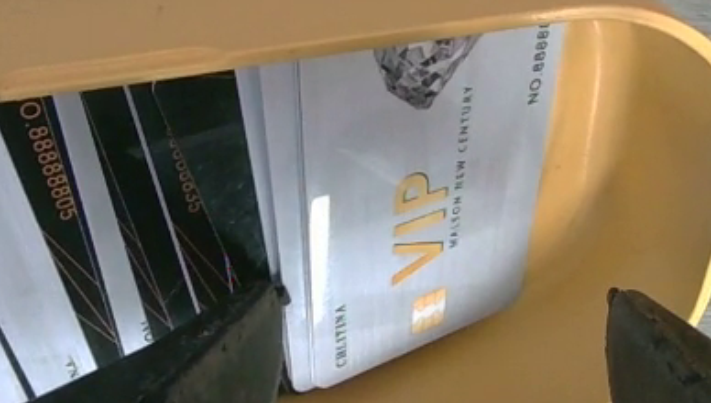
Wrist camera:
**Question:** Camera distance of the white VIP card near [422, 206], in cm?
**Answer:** approx. 15.0 cm

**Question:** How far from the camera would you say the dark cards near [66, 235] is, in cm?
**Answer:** approx. 13.4 cm

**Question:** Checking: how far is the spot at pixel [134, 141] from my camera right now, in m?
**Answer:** approx. 0.125 m

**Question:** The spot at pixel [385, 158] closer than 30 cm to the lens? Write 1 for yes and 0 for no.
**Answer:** 1

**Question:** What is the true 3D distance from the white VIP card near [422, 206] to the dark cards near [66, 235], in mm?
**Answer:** approx. 61 mm

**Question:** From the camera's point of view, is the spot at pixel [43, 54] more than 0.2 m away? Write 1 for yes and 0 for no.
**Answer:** 0

